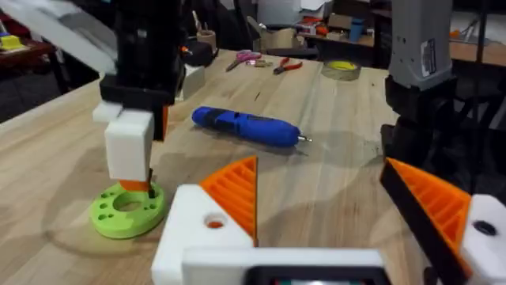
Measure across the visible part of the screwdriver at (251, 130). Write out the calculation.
True size ≈ 4.3 cm
Edge pixels: (249, 140), (255, 116)
Apparent size = √((255 − 249)² + (140 − 116)²) = 25 px
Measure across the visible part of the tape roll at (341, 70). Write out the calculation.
True size ≈ 10.3 cm
Edge pixels: (323, 68), (360, 72)
Apparent size = √((360 − 323)² + (72 − 68)²) = 37 px
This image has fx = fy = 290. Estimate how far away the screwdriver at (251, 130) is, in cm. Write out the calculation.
Depth = focal length × true size ÷ apparent size = 290 × 4.3 ÷ 25 = 49.9 cm
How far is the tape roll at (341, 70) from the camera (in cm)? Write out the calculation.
Depth = focal length × true size ÷ apparent size = 290 × 10.3 ÷ 37 = 80.7 cm
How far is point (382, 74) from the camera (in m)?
0.845
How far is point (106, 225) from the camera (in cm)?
32.8
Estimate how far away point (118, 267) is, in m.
0.306
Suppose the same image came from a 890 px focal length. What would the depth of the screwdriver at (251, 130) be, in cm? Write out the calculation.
Depth = focal length × true size ÷ apparent size = 890 × 4.3 ÷ 25 = 153.1 cm
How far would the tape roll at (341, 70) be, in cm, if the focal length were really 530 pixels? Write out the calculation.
Depth = focal length × true size ÷ apparent size = 530 × 10.3 ÷ 37 = 147.5 cm
